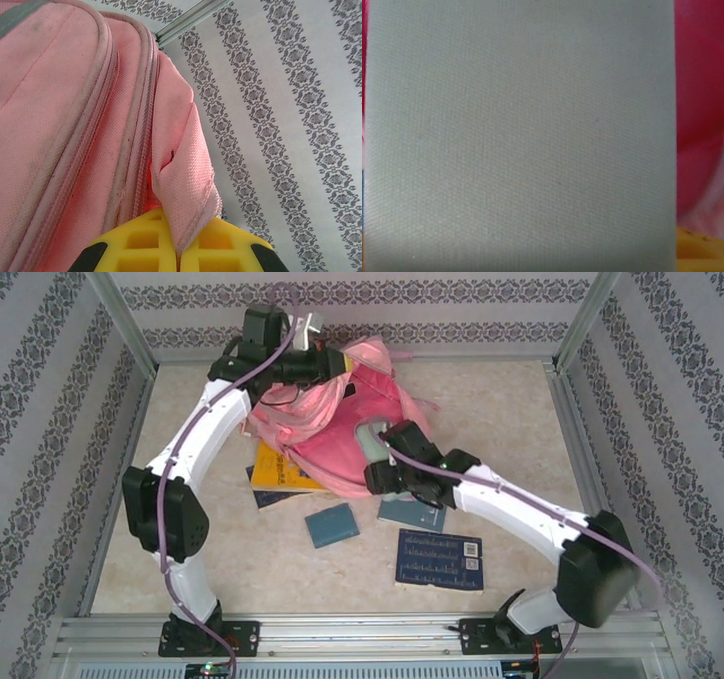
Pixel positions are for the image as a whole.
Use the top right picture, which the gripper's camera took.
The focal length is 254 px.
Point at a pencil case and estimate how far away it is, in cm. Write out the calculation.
Pixel: (520, 126)
Opposite edges: (366, 125), (675, 125)
Size in the image = 675 − 366 = 309 px
Real size ≈ 7.0 cm
Distance = focal length × real size / size in the image = 254 × 7.0 / 309 = 5.8 cm
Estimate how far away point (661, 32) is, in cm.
6.0
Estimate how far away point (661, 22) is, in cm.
6.0
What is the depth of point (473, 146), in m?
0.055
